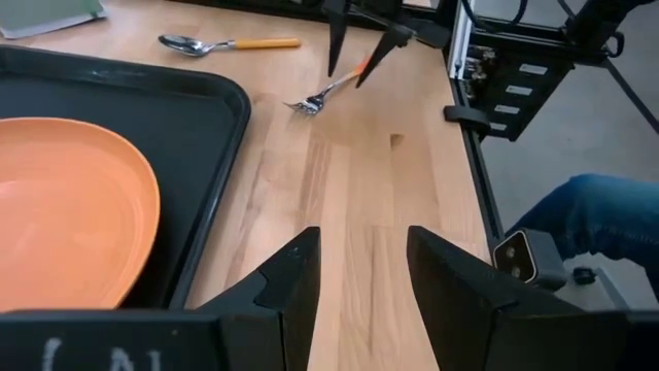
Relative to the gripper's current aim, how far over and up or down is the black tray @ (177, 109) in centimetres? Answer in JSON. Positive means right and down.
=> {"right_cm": -18.6, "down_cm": -1.1}
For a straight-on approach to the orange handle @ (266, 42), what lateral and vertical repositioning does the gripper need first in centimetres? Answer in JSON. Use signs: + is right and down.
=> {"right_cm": -10.5, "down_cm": -8.8}
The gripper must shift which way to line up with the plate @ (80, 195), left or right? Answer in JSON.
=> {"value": "left"}
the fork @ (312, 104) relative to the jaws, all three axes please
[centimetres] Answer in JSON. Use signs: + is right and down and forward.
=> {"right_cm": -3.5, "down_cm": -1.3, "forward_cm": 31.5}
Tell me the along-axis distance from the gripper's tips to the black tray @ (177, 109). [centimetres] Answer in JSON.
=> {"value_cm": 28.5}
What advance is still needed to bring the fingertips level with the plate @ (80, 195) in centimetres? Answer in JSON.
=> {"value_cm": 17.2}
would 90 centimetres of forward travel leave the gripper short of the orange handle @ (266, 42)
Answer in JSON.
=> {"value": false}
